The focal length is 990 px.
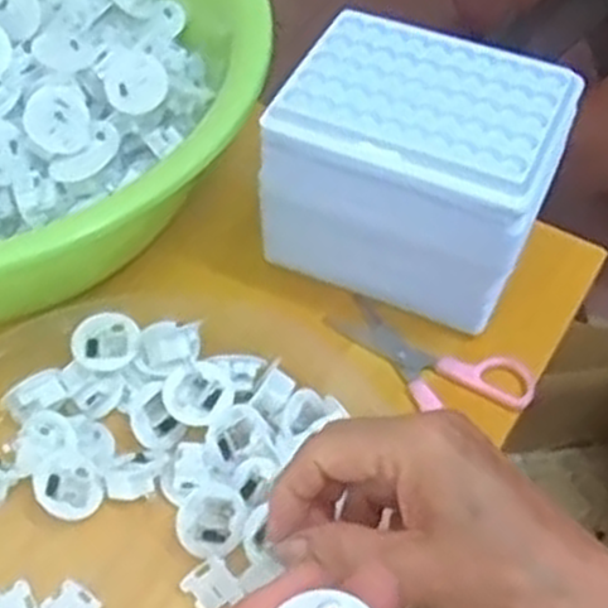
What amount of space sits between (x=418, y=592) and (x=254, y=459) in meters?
0.143

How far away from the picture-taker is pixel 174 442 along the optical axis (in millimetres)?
476

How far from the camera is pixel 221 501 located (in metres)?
0.453

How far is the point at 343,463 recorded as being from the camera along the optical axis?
0.346 meters

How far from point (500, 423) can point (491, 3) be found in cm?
105.0

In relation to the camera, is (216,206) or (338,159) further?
(216,206)

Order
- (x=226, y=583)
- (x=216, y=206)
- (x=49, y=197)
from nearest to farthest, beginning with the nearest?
1. (x=226, y=583)
2. (x=49, y=197)
3. (x=216, y=206)

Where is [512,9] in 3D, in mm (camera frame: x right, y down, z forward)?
(294, -415, 1394)

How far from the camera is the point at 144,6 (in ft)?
1.959

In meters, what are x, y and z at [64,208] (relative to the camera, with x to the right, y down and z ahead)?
(-0.121, -0.048, 0.512)

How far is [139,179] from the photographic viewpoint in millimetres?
515

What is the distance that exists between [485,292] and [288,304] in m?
0.111

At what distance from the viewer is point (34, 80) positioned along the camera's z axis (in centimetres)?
54.3

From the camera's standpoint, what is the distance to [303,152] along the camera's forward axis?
456mm

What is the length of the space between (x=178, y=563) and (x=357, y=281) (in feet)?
0.559

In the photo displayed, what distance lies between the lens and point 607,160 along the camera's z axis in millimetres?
1073

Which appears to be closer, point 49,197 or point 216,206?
point 49,197

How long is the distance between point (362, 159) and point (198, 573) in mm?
199

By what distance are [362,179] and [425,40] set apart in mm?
84

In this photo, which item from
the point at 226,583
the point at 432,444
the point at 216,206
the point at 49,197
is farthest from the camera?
the point at 216,206

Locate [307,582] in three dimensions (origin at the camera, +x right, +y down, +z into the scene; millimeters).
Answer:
(1, 68, 242)

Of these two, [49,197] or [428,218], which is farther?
[49,197]

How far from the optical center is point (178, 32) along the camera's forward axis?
23.95 inches
